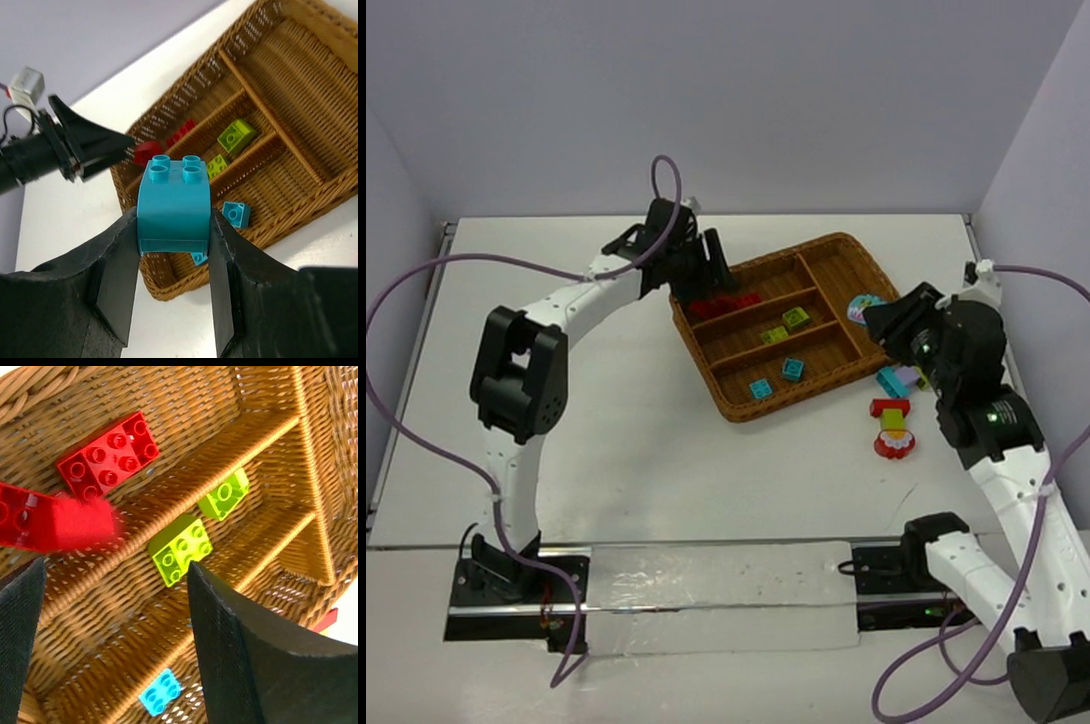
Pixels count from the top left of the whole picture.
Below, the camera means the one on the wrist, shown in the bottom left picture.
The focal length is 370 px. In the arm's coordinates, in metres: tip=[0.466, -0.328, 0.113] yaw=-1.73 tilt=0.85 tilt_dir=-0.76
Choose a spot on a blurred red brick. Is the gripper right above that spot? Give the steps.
Blurred red brick: pixel (82, 524)
Going straight down, the gripper lands at: (68, 539)
Error right in the picture ≈ 0.009 m
Error up in the picture ≈ 0.006 m
Picture right, in the arm's axes = (cos(yaw), sin(yaw)) = (cos(-1.73), sin(-1.73)) = (-0.159, -0.987)
Picture up, in the arm's axes = (-sin(yaw), cos(yaw)) = (0.987, -0.159)
Move = error right × picture right + error up × picture up = 0.009 × (-0.159, -0.987) + 0.006 × (0.987, -0.159) = (0.004, -0.010) m
Target = tip + move = (0.466, -0.328) + (0.004, -0.010) = (0.470, -0.338) m
Distance to move = √(0.004² + (-0.010)²) = 0.011 m
Lined up (within 0.02 m)? 0.011 < 0.02, so yes
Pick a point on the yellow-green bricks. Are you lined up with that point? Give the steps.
Yellow-green bricks: pixel (182, 549)
Going straight down, the gripper lands at: (68, 539)
Error right in the picture ≈ 0.098 m
Error up in the picture ≈ -0.027 m
Picture right, in the arm's axes = (cos(yaw), sin(yaw)) = (cos(-1.73), sin(-1.73)) = (-0.159, -0.987)
Picture up, in the arm's axes = (-sin(yaw), cos(yaw)) = (0.987, -0.159)
Move = error right × picture right + error up × picture up = 0.098 × (-0.159, -0.987) + (-0.027) × (0.987, -0.159) = (-0.042, -0.092) m
Target = tip + move = (0.466, -0.328) + (-0.042, -0.092) = (0.424, -0.420) m
Distance to move = √((-0.042)² + (-0.092)²) = 0.101 m
Lined up (within 0.02 m)? 0.101 ≥ 0.02, so no
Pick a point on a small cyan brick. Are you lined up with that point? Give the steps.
Small cyan brick: pixel (158, 692)
Going straight down, the gripper lands at: (68, 539)
Error right in the picture ≈ 0.083 m
Error up in the picture ≈ -0.142 m
Picture right, in the arm's axes = (cos(yaw), sin(yaw)) = (cos(-1.73), sin(-1.73)) = (-0.159, -0.987)
Picture up, in the arm's axes = (-sin(yaw), cos(yaw)) = (0.987, -0.159)
Move = error right × picture right + error up × picture up = 0.083 × (-0.159, -0.987) + (-0.142) × (0.987, -0.159) = (-0.153, -0.059) m
Target = tip + move = (0.466, -0.328) + (-0.153, -0.059) = (0.313, -0.387) m
Distance to move = √((-0.153)² + (-0.059)²) = 0.164 m
Lined up (within 0.02 m)? 0.164 ≥ 0.02, so no
